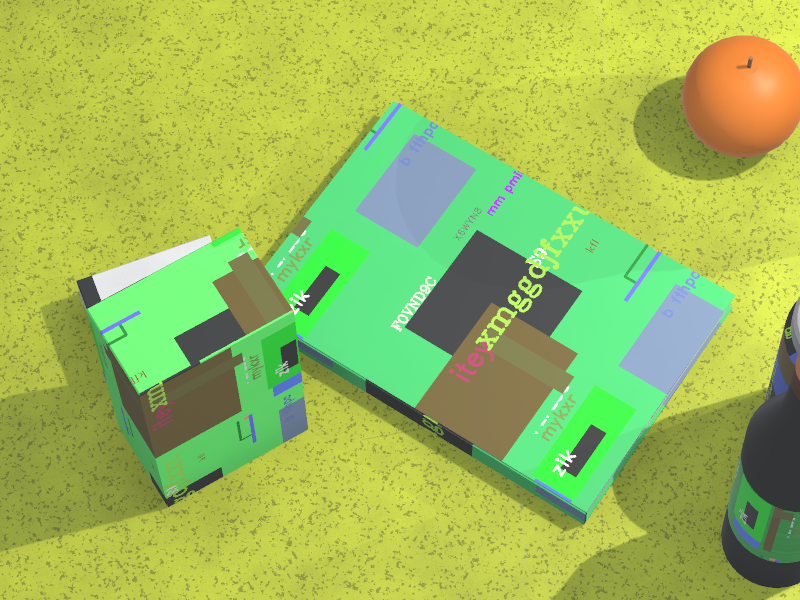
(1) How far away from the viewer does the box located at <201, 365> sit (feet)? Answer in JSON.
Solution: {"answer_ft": 4.5}
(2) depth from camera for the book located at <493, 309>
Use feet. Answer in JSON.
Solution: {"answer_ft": 5.1}
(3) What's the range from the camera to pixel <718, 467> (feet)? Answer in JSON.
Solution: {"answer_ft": 5.0}
